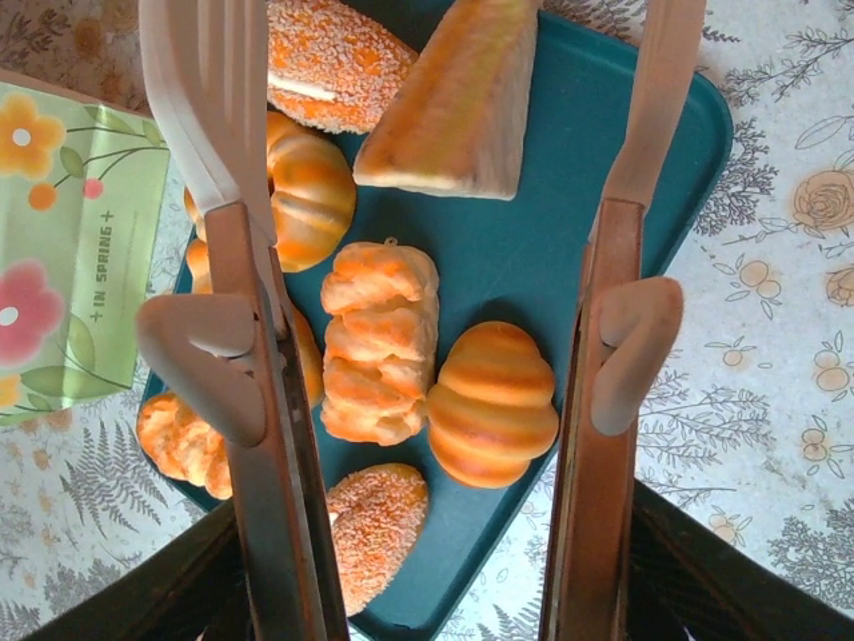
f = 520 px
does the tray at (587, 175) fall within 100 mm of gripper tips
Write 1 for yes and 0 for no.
0

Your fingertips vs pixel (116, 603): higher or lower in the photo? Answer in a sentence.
In the photo, the fingertips appear higher than pixel (116, 603).

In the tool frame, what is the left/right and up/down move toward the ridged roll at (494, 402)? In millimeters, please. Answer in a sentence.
In the gripper frame, pointing the fingers straight at the ridged roll at (494, 402) calls for a shift of 29 mm right and 76 mm down.

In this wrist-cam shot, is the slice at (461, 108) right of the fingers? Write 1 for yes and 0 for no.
1

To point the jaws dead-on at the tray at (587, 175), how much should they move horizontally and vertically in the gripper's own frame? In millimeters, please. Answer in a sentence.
Aligning the claw with the tray at (587, 175) in the gripper's own frame takes 78 mm right and 21 mm up.

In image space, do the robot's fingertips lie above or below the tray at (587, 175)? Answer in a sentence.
The robot's fingertips appear below the tray at (587, 175) in the picture.

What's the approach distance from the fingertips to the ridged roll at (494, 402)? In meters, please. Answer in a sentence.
In the gripper's forward direction, the gap from the tips to the ridged roll at (494, 402) measures 0.138 m.

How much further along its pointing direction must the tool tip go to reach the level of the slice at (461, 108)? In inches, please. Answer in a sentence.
Along the gripper's pointing direction, the slice at (461, 108) lies ahead of the fingertips by 5.9 in.

